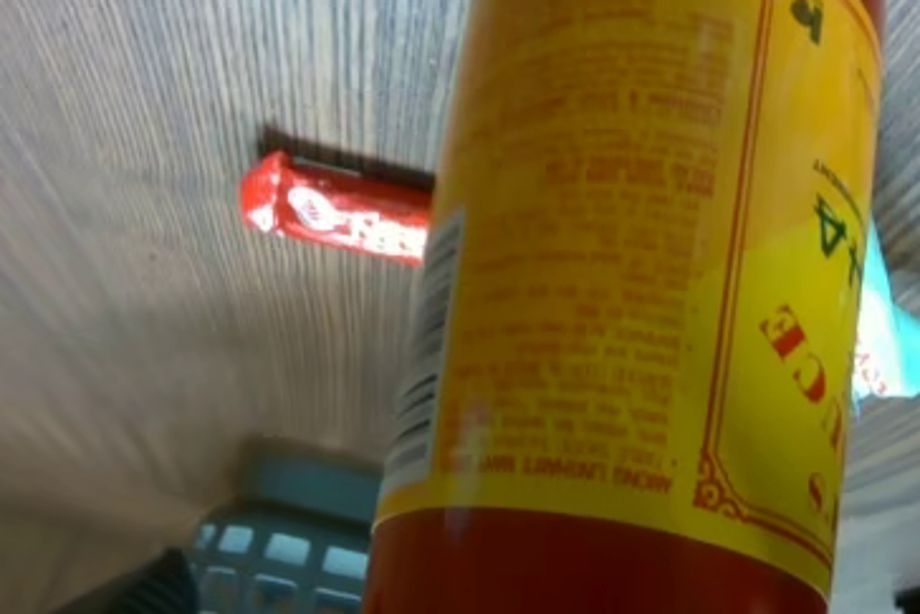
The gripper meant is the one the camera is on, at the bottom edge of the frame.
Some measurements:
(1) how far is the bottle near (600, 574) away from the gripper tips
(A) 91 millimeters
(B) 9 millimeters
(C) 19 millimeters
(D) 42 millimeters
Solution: C
